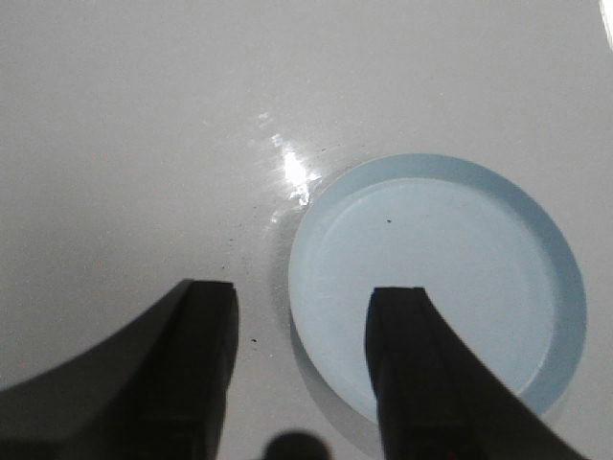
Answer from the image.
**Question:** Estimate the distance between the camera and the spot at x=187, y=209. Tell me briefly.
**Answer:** The spot at x=187, y=209 sits about 343 mm away.

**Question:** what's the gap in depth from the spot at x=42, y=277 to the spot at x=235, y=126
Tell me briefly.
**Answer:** The spot at x=235, y=126 sits 54 mm further back.

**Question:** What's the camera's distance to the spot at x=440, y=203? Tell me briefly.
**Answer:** It's roughly 344 mm from the lens.

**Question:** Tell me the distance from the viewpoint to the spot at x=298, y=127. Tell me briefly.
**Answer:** I'd estimate 374 mm.

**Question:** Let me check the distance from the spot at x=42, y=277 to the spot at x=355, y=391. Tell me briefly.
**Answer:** Estimated: 221 mm.

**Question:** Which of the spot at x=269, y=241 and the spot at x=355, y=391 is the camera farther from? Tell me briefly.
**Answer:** The spot at x=269, y=241, I'd say.

